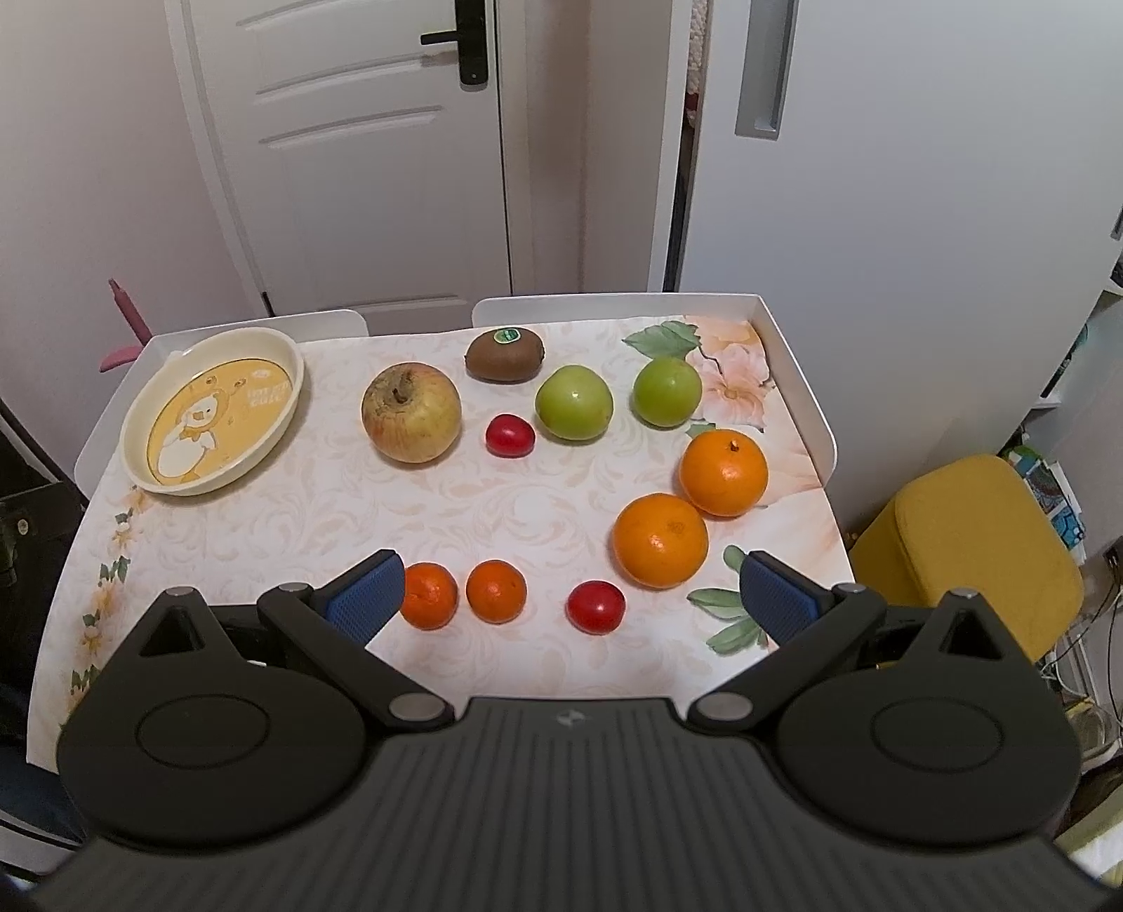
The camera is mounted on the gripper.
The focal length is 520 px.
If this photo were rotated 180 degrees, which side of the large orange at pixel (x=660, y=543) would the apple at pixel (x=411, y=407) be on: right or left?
right
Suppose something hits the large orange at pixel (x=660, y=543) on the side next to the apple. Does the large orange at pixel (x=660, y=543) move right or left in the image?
right
